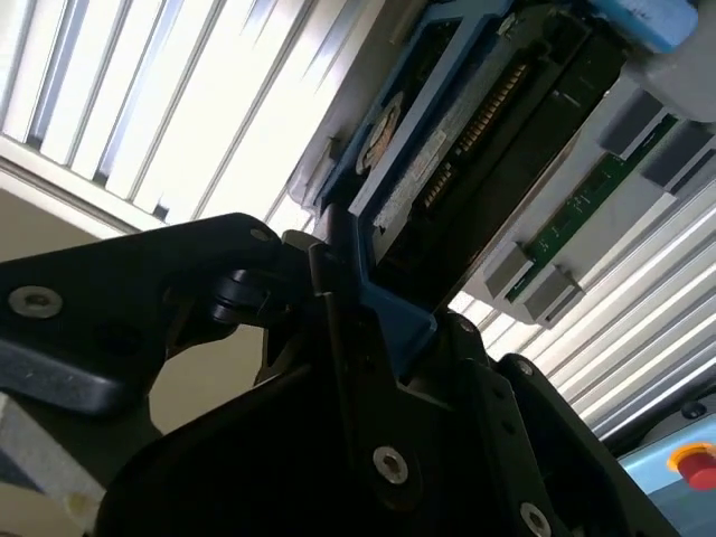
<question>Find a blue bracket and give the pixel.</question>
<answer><386, 308></answer>
